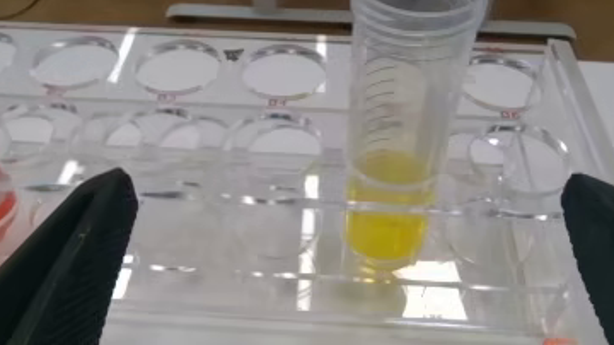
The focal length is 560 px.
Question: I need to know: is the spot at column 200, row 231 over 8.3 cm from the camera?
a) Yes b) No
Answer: a

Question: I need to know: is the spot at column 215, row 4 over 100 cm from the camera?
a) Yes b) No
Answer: a

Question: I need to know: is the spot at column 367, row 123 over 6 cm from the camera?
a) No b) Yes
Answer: b

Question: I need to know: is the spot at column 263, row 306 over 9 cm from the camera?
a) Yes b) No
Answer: a

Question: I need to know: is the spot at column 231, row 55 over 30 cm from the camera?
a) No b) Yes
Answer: a

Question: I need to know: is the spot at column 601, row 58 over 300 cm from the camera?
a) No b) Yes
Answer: a

